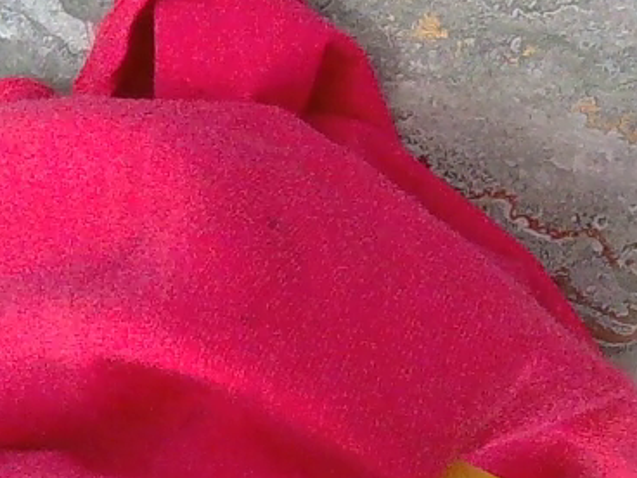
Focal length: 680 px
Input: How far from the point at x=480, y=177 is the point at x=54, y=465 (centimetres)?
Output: About 12.6 centimetres apart.
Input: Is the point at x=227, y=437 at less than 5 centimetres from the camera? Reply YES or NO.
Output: NO
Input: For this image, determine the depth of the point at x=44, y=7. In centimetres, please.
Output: It's roughly 24.0 centimetres from the lens.
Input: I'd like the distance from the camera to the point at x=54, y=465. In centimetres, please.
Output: Close to 8.6 centimetres.
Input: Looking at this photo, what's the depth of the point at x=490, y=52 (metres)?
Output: Estimated at 0.168 metres.
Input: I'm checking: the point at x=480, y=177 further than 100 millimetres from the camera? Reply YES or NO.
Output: YES
